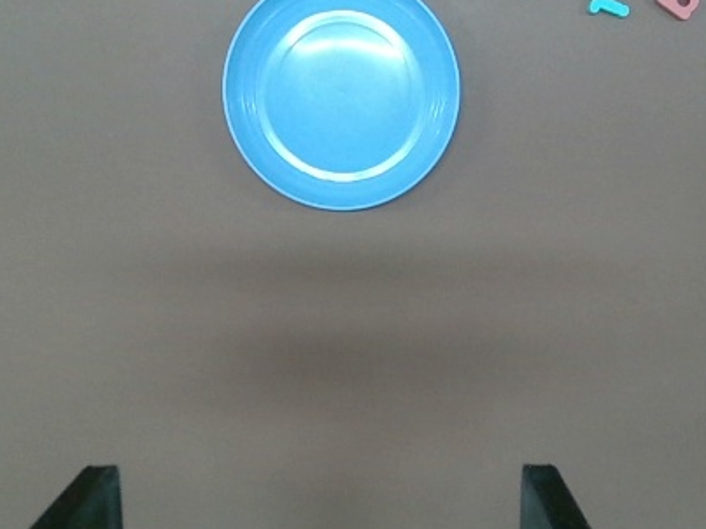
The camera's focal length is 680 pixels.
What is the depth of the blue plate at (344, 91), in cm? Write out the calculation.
Actual size ≈ 19.8 cm
Edge pixels: (257, 5), (425, 174)
Size in pixels = √((425 - 257)² + (174 - 5)²) = 238 px
Depth = focal length · actual size / size in pixels = 680 · 19.8 / 238 = 56.6 cm
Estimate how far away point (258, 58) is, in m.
0.573
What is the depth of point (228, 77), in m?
0.566
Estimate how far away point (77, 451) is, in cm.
65.9
